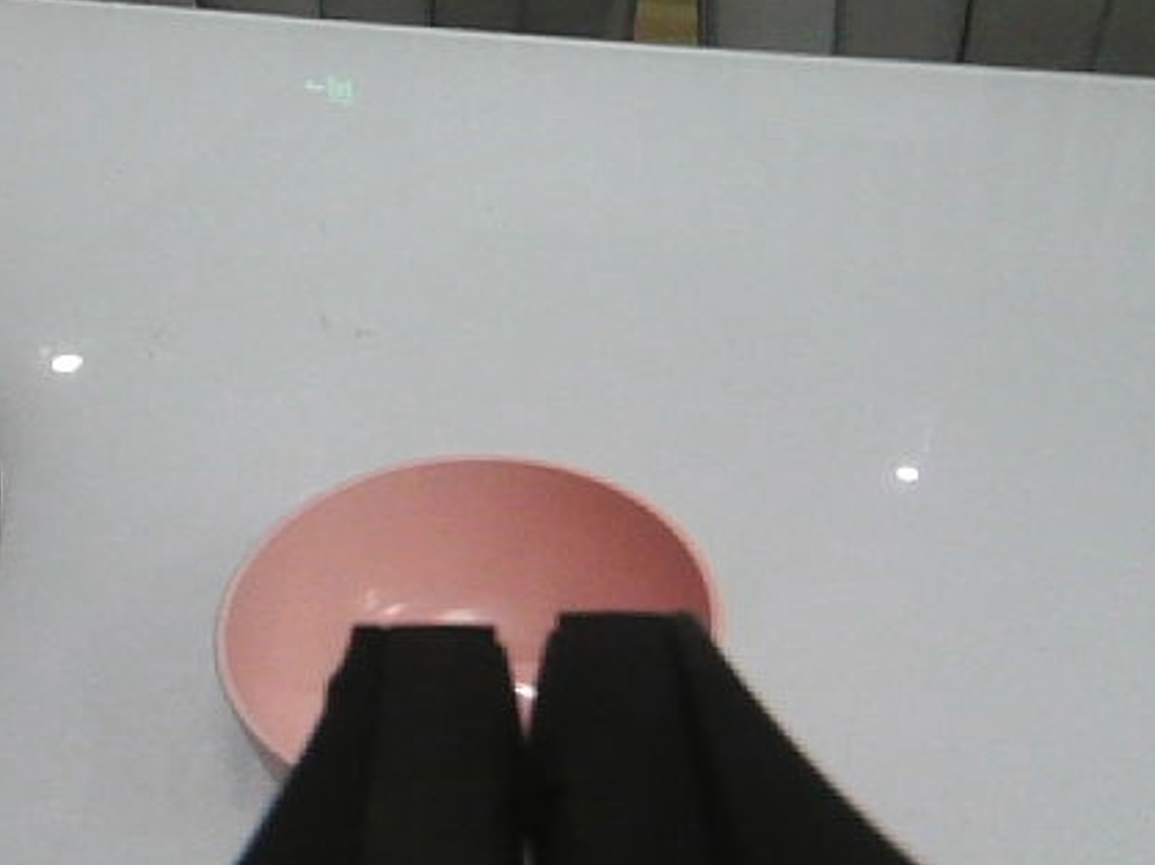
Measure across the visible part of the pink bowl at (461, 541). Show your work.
Actual size ~ 13.2 cm
Opposite edges: (219, 645), (681, 536)
Apparent size = sqrt((681 - 219)**2 + (645 - 536)**2) = 475 px
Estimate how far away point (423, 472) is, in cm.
41.7
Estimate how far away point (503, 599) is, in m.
0.419
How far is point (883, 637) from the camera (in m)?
0.434
